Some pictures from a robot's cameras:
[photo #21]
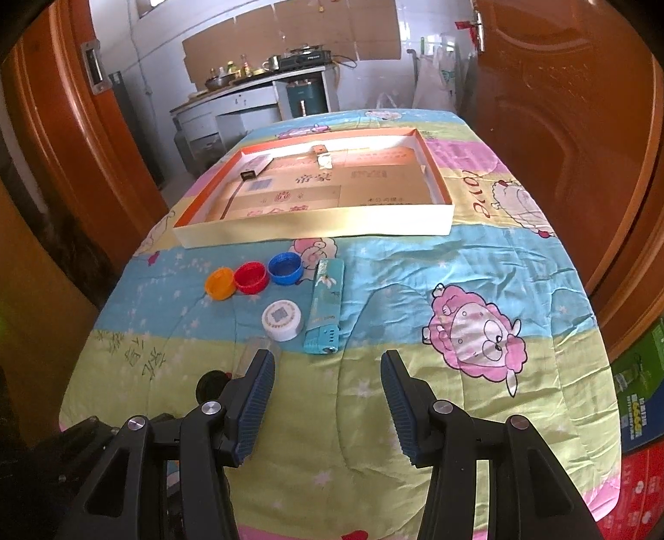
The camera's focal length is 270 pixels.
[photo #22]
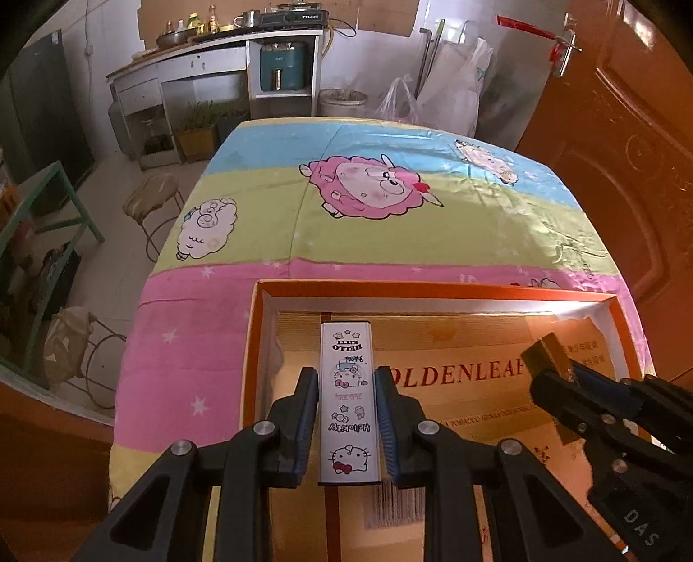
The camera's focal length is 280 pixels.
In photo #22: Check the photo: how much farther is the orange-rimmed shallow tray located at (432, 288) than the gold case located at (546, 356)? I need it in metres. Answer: 0.043
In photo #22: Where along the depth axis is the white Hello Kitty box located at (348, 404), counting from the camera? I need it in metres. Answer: 0.107
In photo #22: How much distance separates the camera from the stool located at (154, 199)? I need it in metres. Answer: 0.790
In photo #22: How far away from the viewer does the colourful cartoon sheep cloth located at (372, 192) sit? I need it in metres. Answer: 0.247
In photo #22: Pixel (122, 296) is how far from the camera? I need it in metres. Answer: 0.870
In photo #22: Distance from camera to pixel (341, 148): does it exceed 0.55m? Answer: No
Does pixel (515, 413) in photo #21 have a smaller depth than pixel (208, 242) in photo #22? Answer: Yes
